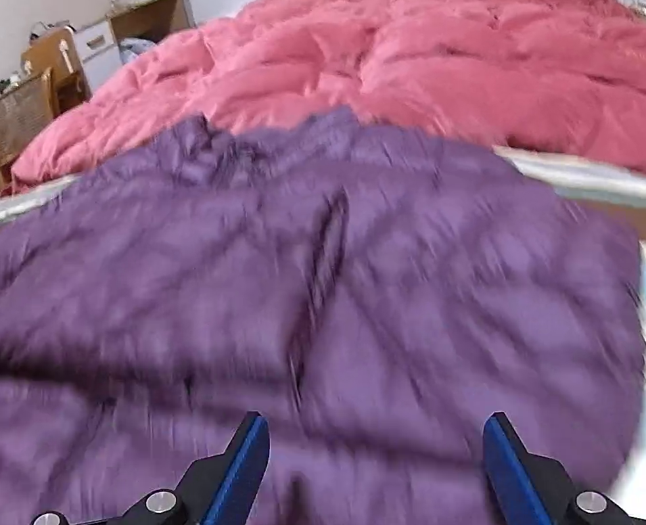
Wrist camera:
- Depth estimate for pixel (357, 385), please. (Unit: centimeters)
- 14.8cm from the camera.
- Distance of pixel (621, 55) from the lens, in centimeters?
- I'd say 55.7cm.
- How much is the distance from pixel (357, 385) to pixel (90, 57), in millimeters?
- Estimated: 2135mm.
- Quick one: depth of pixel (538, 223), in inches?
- About 7.4in.
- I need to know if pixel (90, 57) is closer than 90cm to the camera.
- no
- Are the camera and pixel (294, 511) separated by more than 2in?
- yes
